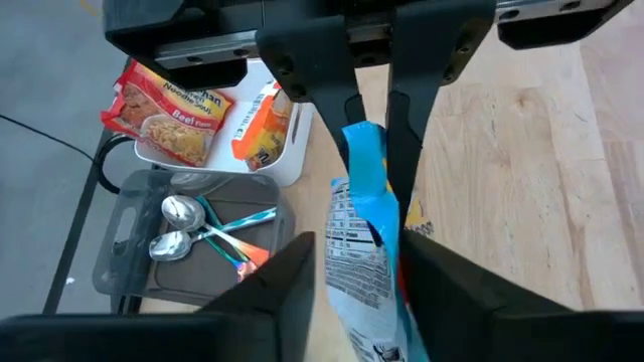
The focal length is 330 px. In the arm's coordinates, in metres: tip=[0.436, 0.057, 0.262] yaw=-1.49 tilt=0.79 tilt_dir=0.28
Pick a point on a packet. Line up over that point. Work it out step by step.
Packet: at (171, 117)
Where the gripper would land: (354, 241)
Offset right in the picture ~ -0.234 m
Offset up in the picture ~ 0.208 m
Picture right, in the arm's axes = (cos(yaw), sin(yaw)) = (cos(-1.49), sin(-1.49)) = (0.081, -0.997)
Picture up, in the arm's axes = (-sin(yaw), cos(yaw)) = (0.997, 0.081)
Move = offset right * picture right + offset up * picture up = -0.234 * (0.081, -0.997) + 0.208 * (0.997, 0.081) = (0.188, 0.250) m
Target = tip + move = (0.436, 0.057) + (0.188, 0.250) = (0.624, 0.307) m
Length of the move = sqrt(0.188**2 + 0.250**2) = 0.313 m
Lined up before moving (within 0.02 m)? 0.313 >= 0.02, so no
